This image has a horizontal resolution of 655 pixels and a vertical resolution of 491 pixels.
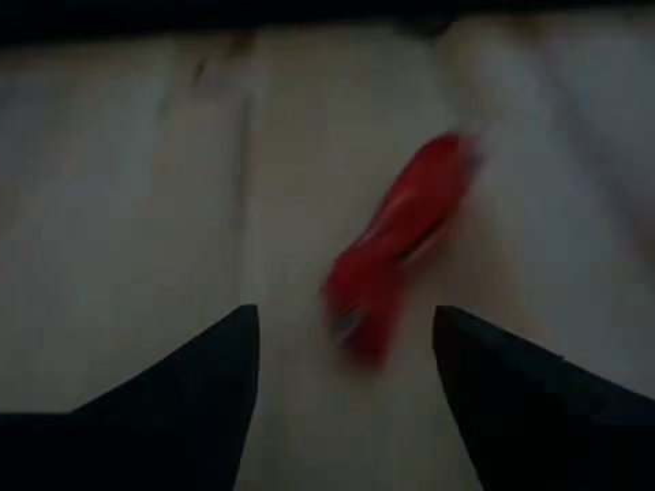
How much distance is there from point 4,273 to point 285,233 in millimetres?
102

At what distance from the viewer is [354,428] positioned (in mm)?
120

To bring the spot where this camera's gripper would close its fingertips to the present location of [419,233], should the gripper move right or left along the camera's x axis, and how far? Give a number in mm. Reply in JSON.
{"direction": "right", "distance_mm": 23}

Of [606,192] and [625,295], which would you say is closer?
[625,295]

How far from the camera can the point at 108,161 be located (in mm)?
189

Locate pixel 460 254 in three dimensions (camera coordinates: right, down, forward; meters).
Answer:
(0.046, 0.003, 0.156)

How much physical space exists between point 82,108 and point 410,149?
161mm

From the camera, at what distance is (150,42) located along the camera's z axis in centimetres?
25.3

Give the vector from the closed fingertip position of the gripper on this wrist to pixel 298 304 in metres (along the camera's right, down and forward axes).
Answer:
(-0.016, 0.000, 0.035)

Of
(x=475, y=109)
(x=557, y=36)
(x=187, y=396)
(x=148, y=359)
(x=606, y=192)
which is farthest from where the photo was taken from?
(x=557, y=36)

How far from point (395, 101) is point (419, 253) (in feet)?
0.317

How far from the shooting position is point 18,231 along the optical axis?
166 mm

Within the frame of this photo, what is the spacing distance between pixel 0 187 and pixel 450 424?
7.73 inches

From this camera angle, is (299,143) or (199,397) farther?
(299,143)

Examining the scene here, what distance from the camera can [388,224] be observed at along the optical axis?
141mm

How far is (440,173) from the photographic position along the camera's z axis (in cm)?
15.2

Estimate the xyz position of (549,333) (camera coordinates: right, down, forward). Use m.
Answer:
(0.067, 0.027, 0.137)

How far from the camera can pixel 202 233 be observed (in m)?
0.163

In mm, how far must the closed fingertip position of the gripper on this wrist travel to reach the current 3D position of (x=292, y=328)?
35

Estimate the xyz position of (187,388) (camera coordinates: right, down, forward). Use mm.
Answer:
(-20, 21, 64)

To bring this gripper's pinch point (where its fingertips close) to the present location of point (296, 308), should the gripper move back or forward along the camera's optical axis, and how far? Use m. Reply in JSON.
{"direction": "forward", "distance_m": 0.034}

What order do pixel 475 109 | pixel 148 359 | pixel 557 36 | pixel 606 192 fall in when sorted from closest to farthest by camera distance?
pixel 148 359
pixel 606 192
pixel 475 109
pixel 557 36

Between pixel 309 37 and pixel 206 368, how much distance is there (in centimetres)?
22.8

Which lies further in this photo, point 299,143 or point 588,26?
point 588,26

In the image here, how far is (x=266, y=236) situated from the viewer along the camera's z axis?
0.162 m

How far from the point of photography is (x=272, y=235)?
162 mm

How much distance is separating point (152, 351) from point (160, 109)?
129 millimetres
